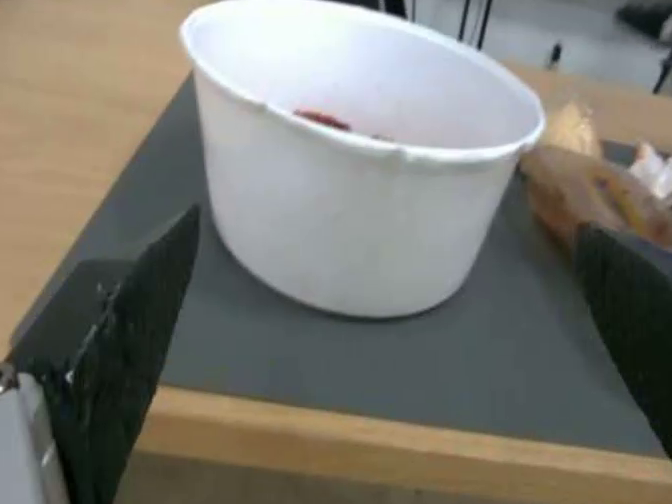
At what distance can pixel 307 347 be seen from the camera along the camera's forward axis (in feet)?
0.89

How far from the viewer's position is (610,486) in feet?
0.82

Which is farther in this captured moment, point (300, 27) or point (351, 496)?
point (351, 496)

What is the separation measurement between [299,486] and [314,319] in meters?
0.93

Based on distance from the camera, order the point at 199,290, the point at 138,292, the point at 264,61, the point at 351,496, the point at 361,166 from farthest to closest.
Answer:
the point at 351,496
the point at 264,61
the point at 199,290
the point at 361,166
the point at 138,292

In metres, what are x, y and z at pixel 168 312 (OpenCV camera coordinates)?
(-0.039, 0.010, 0.114)

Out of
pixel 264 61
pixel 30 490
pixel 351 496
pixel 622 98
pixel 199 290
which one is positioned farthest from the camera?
pixel 351 496

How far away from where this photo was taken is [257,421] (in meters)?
0.23

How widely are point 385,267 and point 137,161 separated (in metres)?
0.21

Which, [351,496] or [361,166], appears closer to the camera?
[361,166]

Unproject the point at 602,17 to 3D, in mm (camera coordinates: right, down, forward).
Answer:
(1621, -1070, 2866)

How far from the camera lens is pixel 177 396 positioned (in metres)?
0.24

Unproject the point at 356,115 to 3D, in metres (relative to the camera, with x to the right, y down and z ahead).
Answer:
(0.018, -0.089, 0.419)

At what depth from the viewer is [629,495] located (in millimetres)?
251

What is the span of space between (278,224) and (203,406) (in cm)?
8.2

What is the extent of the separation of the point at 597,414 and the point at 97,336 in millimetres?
272

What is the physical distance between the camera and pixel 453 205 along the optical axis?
0.26 meters

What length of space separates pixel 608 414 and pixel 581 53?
3185 mm

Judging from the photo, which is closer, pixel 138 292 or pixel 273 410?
pixel 138 292

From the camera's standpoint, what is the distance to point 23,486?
64 millimetres

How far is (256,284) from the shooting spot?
30.2cm

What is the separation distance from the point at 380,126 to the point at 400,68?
0.131 feet

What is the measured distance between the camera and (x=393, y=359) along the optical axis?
277 mm
